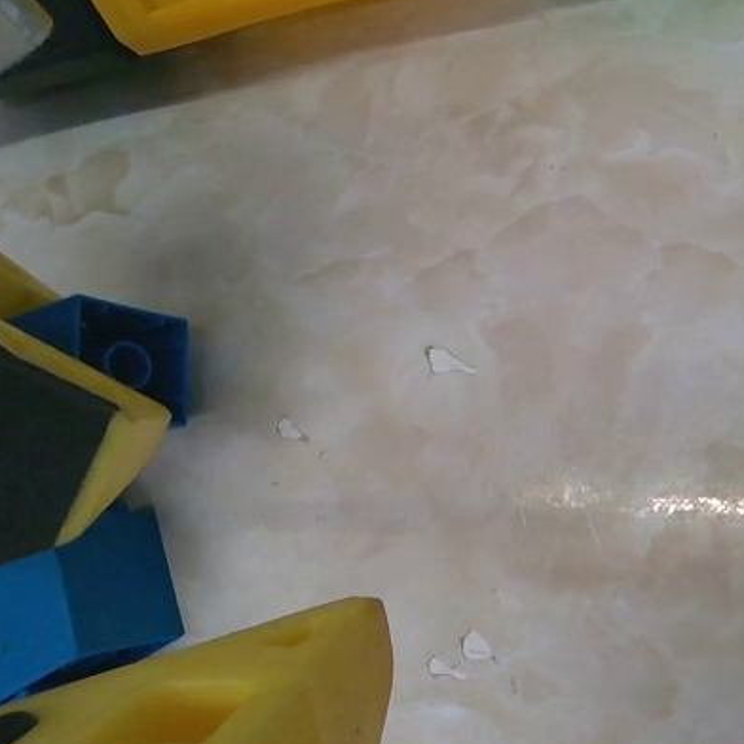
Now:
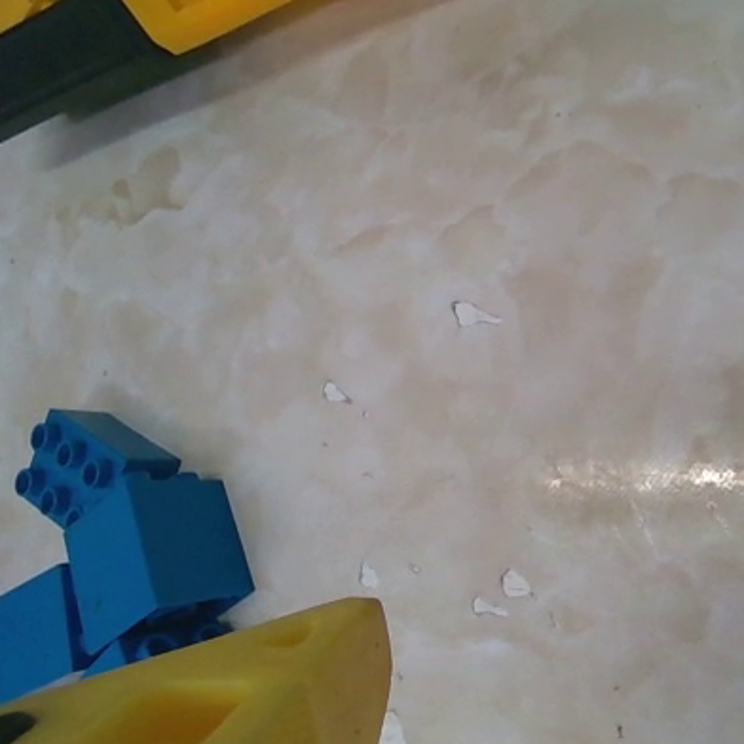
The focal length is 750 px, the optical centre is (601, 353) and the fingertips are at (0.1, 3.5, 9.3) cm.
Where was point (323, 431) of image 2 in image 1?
[274, 470]
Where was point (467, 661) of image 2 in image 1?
[420, 725]
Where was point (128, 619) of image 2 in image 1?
[41, 668]
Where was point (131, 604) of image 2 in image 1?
[46, 650]
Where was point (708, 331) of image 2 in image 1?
[693, 403]
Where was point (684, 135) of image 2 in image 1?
[680, 204]
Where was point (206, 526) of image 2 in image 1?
[134, 564]
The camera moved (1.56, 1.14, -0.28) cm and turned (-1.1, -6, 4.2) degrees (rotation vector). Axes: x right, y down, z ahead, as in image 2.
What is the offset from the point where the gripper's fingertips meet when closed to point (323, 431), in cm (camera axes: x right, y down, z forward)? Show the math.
Same point in image 1: (274, 470)
Lens distortion: small
Without the rotation = (274, 470) rotated by (1.1, 6, -4.2) degrees = (373, 471)
Disparity in x = 373 − 323 = 50 px
Pixels from centre = 373 − 601 = -228 px
Depth = (focal length × move right − pixels from centre × move ahead) ÷ disparity = (750 × 1.56 − (-228) × (-0.28)) ÷ 50 = (1170 − 63.84) ÷ 50 = 1106.16 ÷ 50 = 22.1 cm
Right of the camera = (x − centre x) × depth ÷ focal length = (323 − 601) × 22.1 ÷ 750 = -8.2 cm
Down from the camera = (y − centre y) × depth ÷ focal length = (431 − 353) × 22.1 ÷ 750 = 2.3 cm
Offset = (right, down, depth) − fingertips = (-8.2, 2.3, 22.1) − (0.1, 3.5, 9.3) = (-8.3, -1.2, 12.8) cm
If I closed now, would that point be between the fingertips? no
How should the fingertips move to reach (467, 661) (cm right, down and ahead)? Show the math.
Same point in image 1: (420, 725)
Lens distortion: small
Without the rotation = (420, 725) rotated by (1.1, 6, -4.2) degrees = (529, 710)
Disparity in x = 529 − 467 = 62 px
Pixels from centre = 529 − 601 = -72 px
Depth = (focal length × move right − pixels from centre × move ahead) ÷ disparity = (750 × 1.56 − (-72) × (-0.28)) ÷ 62 = (1170 − 20.16) ÷ 62 = 1149.84 ÷ 62 = 18.5 cm
Right of the camera = (x − centre x) × depth ÷ focal length = (467 − 601) × 18.5 ÷ 750 = -3.3 cm
Down from the camera = (y − centre y) × depth ÷ focal length = (661 − 353) × 18.5 ÷ 750 = 7.6 cm
Offset = (right, down, depth) − fingertips = (-3.3, 7.6, 18.5) − (0.1, 3.5, 9.3) = (-3.4, 4.1, 9.2) cm
If I closed now, would that point be between the fingertips? no
